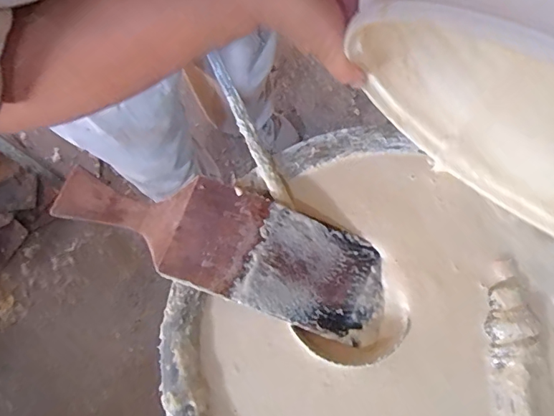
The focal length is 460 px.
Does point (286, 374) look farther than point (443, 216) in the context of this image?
No

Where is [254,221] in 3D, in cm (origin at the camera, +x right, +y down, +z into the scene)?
(-2.0, 1.4, 44.5)

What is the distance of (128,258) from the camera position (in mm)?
1106

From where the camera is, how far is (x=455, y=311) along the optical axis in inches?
16.75

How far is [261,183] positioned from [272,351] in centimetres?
16.3

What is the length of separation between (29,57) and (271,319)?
0.909 ft

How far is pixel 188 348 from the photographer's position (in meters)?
0.417

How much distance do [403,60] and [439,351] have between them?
0.867 ft

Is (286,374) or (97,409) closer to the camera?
(286,374)

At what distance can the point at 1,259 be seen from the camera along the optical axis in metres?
1.124

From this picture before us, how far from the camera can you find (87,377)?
102.1 centimetres

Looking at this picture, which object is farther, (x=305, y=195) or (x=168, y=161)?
(x=168, y=161)

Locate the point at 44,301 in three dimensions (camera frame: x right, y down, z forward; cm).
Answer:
(-53.0, 21.8, 108.9)

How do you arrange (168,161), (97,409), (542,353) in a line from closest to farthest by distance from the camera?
(542,353) < (168,161) < (97,409)

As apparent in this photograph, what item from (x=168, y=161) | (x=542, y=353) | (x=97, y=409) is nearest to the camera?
(x=542, y=353)

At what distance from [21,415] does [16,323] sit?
201 millimetres

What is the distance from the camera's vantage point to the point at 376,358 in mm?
407

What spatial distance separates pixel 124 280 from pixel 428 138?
846 millimetres

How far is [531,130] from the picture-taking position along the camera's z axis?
43.4 centimetres

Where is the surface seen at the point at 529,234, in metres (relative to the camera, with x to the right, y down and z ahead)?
(0.252, 0.027, 0.443)

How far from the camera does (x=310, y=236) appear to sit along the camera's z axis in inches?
17.51

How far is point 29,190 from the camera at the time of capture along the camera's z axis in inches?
44.72

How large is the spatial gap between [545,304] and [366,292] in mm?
170
